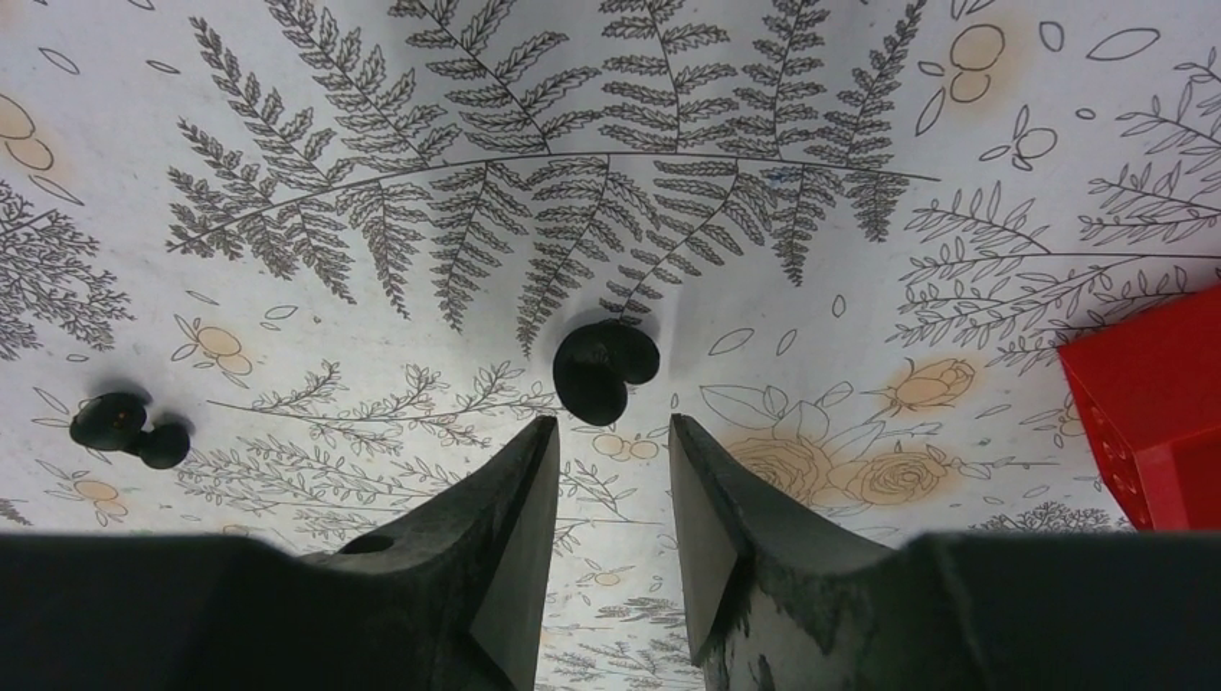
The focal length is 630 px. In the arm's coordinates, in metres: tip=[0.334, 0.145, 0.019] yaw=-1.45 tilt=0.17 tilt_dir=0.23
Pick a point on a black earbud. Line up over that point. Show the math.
Black earbud: pixel (608, 359)
Where the gripper would land: (613, 412)
Error right in the image ≈ -0.002 m
Error up in the image ≈ 0.012 m
Image right, in the arm's axes = (cos(yaw), sin(yaw)) = (cos(-1.45), sin(-1.45)) = (0.121, -0.993)
Image up, in the arm's axes = (-sin(yaw), cos(yaw)) = (0.993, 0.121)
Move = error right × image right + error up × image up = -0.002 × (0.121, -0.993) + 0.012 × (0.993, 0.121) = (0.012, 0.003) m
Goal = tip + move = (0.334, 0.145) + (0.012, 0.003) = (0.346, 0.148) m
Distance to move = √(0.012² + 0.003²) = 0.012 m
Lined up to begin with (within 0.02 m)? 0.012 < 0.02, so yes
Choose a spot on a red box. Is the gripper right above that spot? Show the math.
Red box: pixel (1142, 367)
Where the gripper would land: (613, 412)
Error right in the image ≈ 0.115 m
Error up in the image ≈ 0.020 m
Image right, in the arm's axes = (cos(yaw), sin(yaw)) = (cos(-1.45), sin(-1.45)) = (0.121, -0.993)
Image up, in the arm's axes = (-sin(yaw), cos(yaw)) = (0.993, 0.121)
Move = error right × image right + error up × image up = 0.115 × (0.121, -0.993) + 0.020 × (0.993, 0.121) = (0.034, -0.112) m
Goal = tip + move = (0.334, 0.145) + (0.034, -0.112) = (0.368, 0.033) m
Distance to move = √(0.034² + (-0.112)²) = 0.117 m
Lined up (within 0.02 m)? 0.117 ≥ 0.02, so no
